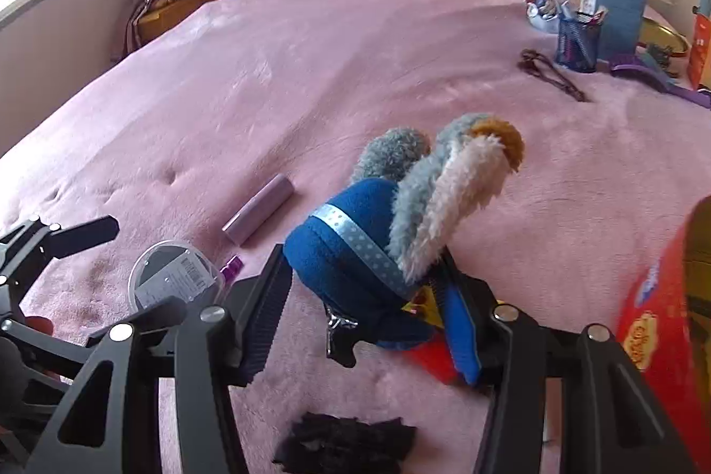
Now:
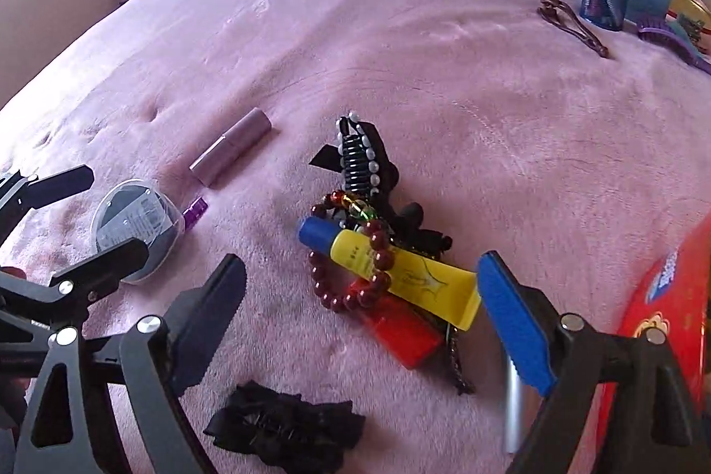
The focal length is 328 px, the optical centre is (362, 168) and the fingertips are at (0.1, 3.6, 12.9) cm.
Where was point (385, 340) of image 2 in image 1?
[422, 365]
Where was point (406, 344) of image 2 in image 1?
[441, 366]
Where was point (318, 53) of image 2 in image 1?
[329, 120]
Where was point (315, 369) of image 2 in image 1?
[364, 396]
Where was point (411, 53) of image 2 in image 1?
[414, 118]
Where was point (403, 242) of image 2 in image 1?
[432, 281]
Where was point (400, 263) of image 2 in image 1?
[431, 298]
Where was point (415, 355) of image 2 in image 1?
[451, 372]
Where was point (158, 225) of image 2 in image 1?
[201, 282]
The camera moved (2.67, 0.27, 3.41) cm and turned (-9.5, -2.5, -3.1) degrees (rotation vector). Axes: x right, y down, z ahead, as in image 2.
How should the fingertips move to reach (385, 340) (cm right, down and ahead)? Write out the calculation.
Same point in image 1: (422, 365)
Lens distortion: too large to triangulate
Depth ≈ 14.2 cm
Right of the camera ≈ 1.1 cm
Down from the camera ≈ 8.3 cm
Offset = (right, down, depth) − fingertips = (1.1, 8.3, 14.2) − (0.1, 3.6, 12.9) = (1.0, 4.7, 1.3) cm
Is that point where the fingertips would close? no
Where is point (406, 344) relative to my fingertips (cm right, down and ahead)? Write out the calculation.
Same point in image 1: (441, 366)
Lens distortion: too large to triangulate
Depth ≈ 13.7 cm
Right of the camera ≈ 2.0 cm
Down from the camera ≈ 8.3 cm
Offset = (right, down, depth) − fingertips = (2.0, 8.3, 13.7) − (0.1, 3.6, 12.9) = (1.9, 4.7, 0.8) cm
Is that point where the fingertips would close? no
